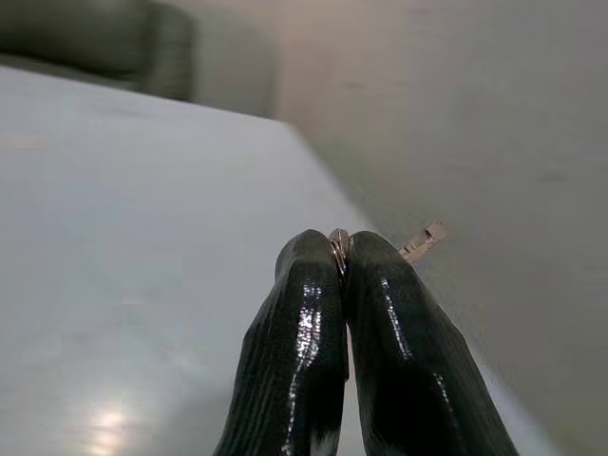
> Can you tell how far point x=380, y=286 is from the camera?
around 7.0 centimeters
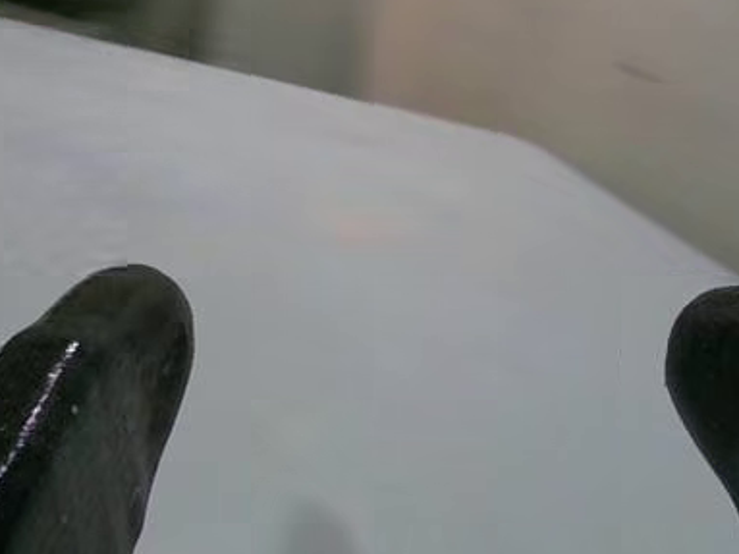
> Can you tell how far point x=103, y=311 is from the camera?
around 8.3 centimeters
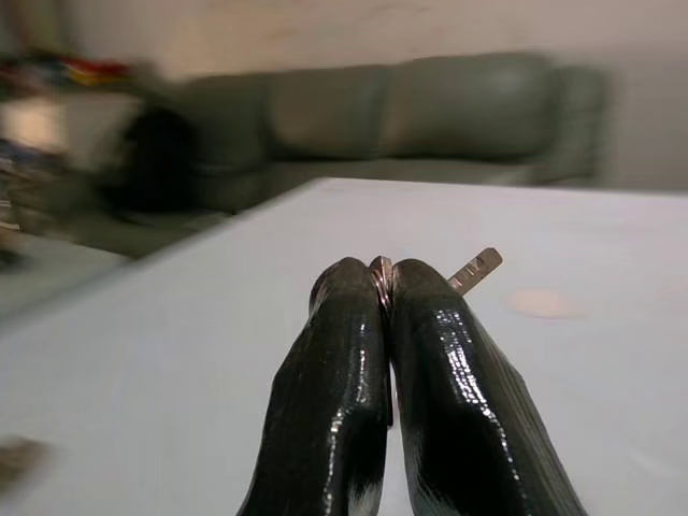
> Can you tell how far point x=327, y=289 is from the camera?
around 8.2 centimeters
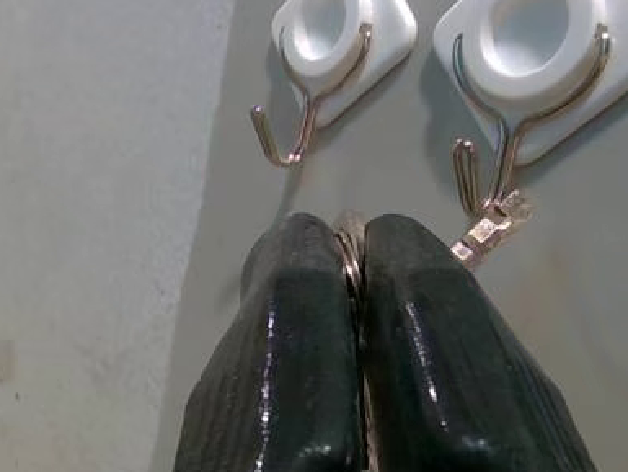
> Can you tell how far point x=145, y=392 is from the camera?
around 25.6 centimeters
